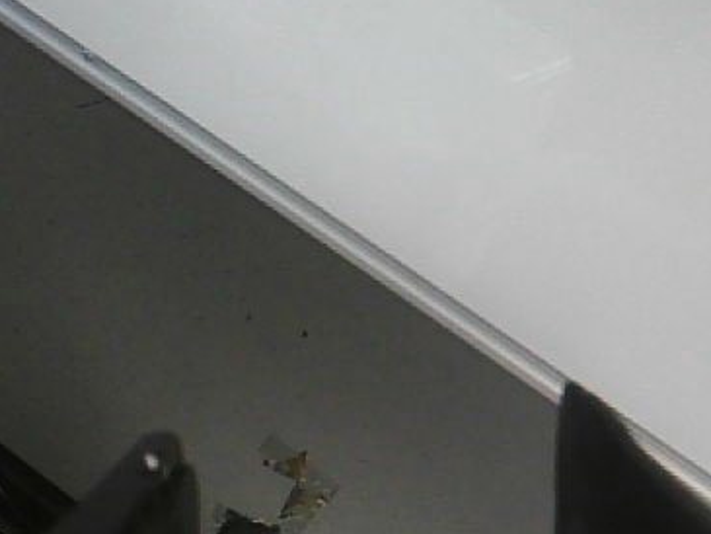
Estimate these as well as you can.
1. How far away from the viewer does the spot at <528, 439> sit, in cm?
106.9cm.
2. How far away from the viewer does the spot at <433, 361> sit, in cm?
108.6cm.
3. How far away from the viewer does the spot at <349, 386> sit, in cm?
107.5cm.
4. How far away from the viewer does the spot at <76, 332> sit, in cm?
107.5cm.
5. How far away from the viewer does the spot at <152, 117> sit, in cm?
46.2cm.
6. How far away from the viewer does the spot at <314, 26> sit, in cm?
38.7cm.
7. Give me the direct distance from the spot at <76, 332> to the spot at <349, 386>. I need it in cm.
30.9cm.
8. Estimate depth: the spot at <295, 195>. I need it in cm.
45.3cm.
